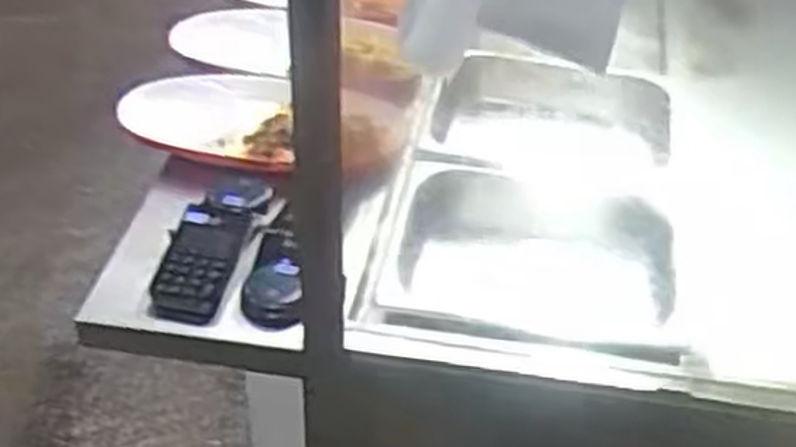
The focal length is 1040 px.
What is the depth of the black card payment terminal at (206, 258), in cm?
106.9
